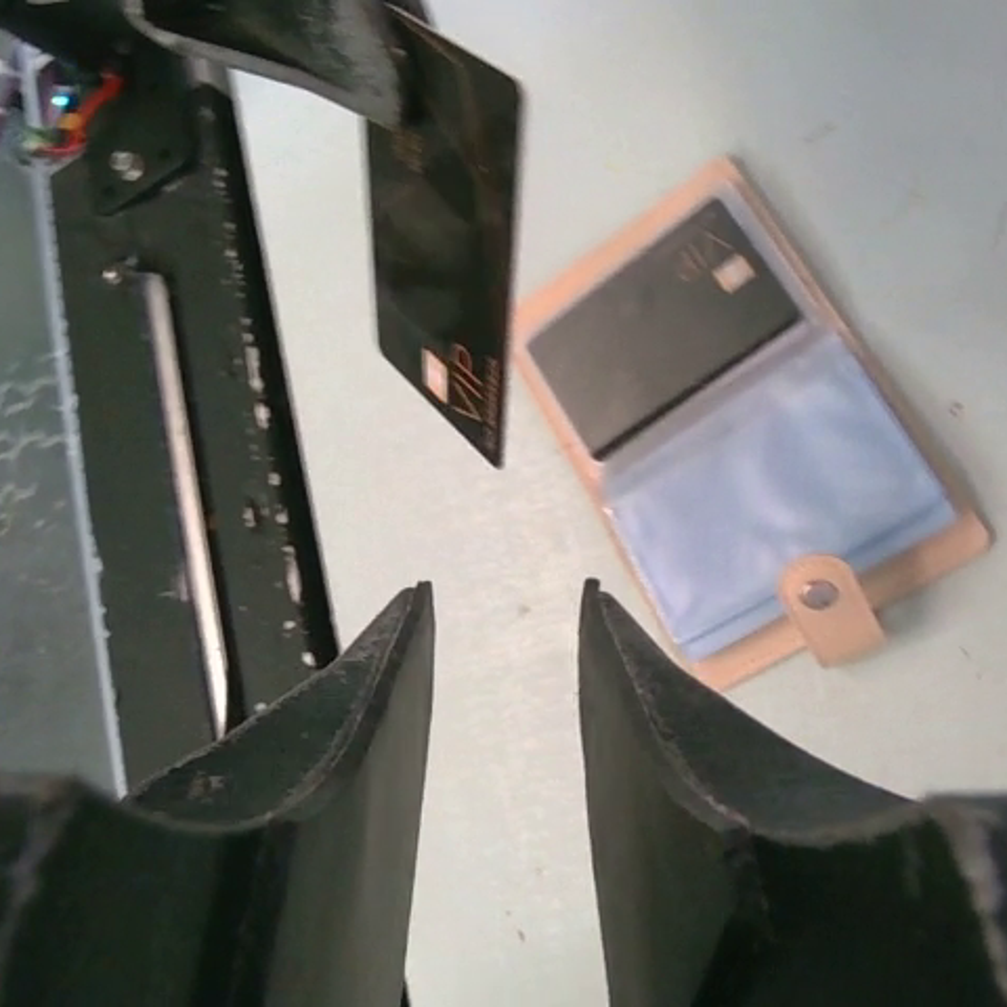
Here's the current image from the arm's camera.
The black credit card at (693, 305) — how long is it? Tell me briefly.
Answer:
Best guess, 85mm.
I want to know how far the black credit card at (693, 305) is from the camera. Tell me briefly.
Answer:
310mm from the camera.
